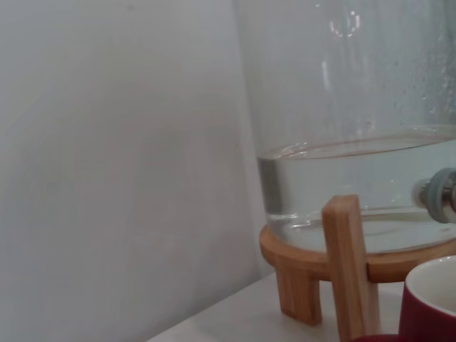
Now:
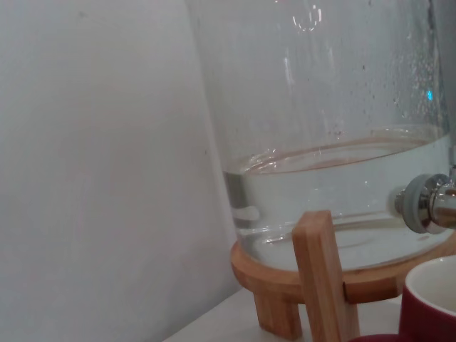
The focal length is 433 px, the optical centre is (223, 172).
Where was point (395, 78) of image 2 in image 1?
[426, 76]
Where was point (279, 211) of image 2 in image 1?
[309, 196]
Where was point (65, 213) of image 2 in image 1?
[108, 192]
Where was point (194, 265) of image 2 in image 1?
[221, 251]
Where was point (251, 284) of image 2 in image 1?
[279, 263]
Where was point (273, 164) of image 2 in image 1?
[304, 153]
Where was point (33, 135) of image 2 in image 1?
[83, 118]
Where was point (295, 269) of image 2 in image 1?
[321, 249]
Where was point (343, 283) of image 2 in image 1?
[366, 263]
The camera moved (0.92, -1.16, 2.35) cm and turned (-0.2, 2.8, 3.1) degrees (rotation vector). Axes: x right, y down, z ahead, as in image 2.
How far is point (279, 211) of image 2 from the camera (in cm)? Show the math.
Same point in image 1: (309, 196)
Lens distortion: small
With the camera's turn undone = (309, 196) rotated by (0.2, -2.8, -3.1) degrees = (288, 190)
Disparity in y = 190 - 211 = -21 px
Pixels from centre = 190 - 172 = 18 px
Depth = (focal length * move down - pixels from centre * move ahead) / disparity = (433 * (-1.16) - 18 * 2.35) / (-21) = (-502.28 - 42.3) / (-21) = -544.58 / (-21) = 25.9 cm
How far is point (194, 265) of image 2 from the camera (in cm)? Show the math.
Same point in image 1: (221, 251)
Lens distortion: small
With the camera's turn undone = (221, 251) rotated by (0.2, -2.8, -3.1) degrees = (204, 250)
Disparity in y = 250 - 265 = -15 px
Pixels from centre = 250 - 172 = 78 px
Depth = (focal length * move down - pixels from centre * move ahead) / disparity = (433 * (-1.16) - 78 * 2.35) / (-15) = (-502.28 - 183.3) / (-15) = -685.58 / (-15) = 45.7 cm
